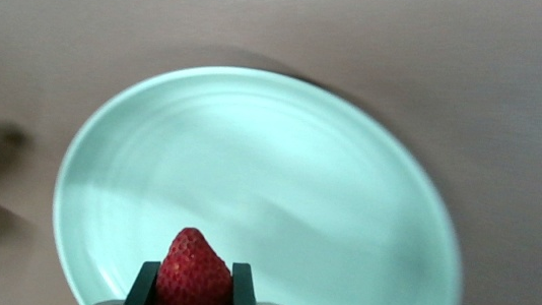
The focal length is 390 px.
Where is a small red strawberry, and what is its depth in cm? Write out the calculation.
Location: (193, 304)
Endpoints: (156, 280), (231, 286)
Size in pixels = sqrt((231 - 156)^2 + (286 - 280)^2) = 75 px
True size: about 2.6 cm
Distance from the camera = focal length * true size / size in pixels = 390 * 2.6 / 75 = 13.5 cm
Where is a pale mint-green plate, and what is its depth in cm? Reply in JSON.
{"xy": [299, 188], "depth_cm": 18.9}
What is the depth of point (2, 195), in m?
0.255
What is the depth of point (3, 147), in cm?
24.1
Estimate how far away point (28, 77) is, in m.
0.220
